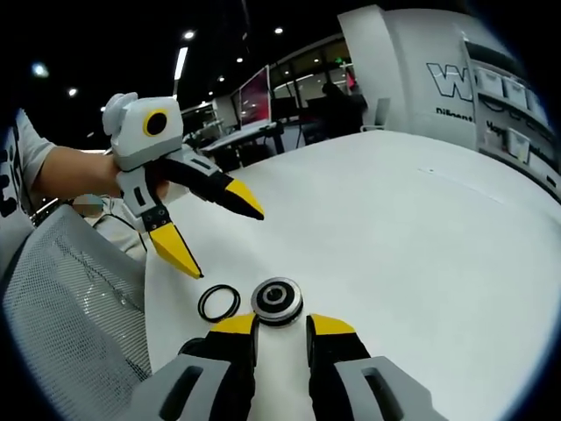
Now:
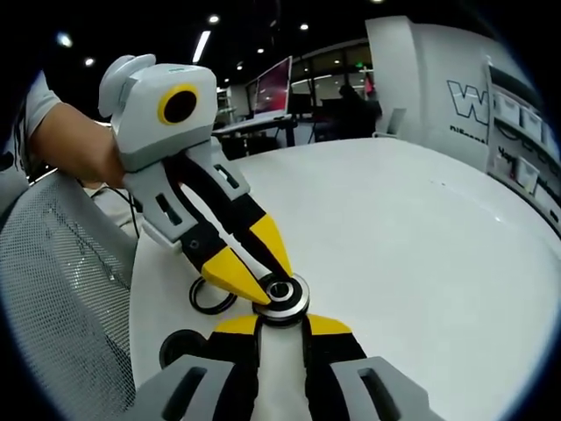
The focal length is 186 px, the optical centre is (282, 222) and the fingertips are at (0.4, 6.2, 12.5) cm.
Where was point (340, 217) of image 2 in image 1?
[331, 218]
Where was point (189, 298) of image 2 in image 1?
[198, 310]
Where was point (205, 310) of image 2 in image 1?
[213, 320]
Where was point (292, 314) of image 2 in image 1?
[286, 314]
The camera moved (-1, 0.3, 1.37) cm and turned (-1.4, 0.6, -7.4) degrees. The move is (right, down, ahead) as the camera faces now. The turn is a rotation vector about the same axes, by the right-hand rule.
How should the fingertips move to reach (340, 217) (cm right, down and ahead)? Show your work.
In image 1: (331, 218)
Lens distortion: small
Without the rotation = (331, 218) rotated by (1.4, -0.6, 7.4) degrees = (329, 220)
Shift in x = 329 - 340 = -11 px
Pixels from centre = 329 - 282 = 47 px
Depth = (focal length * move right - pixels from centre * move ahead) / shift = (186 * (-1) - 47 * 1.37) / (-11) = (-186 - 64.39) / (-11) = -250.39 / (-11) = 22.8 cm
Right of the camera ~ 7.3 cm
Down from the camera ~ -0.6 cm
From the fingertips = (right, down, depth) - fingertips = (7.3, -0.6, 22.8) - (0.4, 6.2, 12.5) = (6.9, -6.8, 10.3) cm
Between the fingers? no
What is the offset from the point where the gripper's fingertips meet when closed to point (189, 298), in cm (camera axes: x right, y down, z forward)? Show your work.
In image 1: (198, 310)
Lens distortion: too large to triangulate
Depth by eye ~ 14.2 cm
Right of the camera ~ -8.3 cm
Down from the camera ~ 6.8 cm
From the fingertips = (right, down, depth) - fingertips = (-8.3, 6.8, 14.2) - (0.4, 6.2, 12.5) = (-8.7, 0.6, 1.7) cm
Between the fingers? no
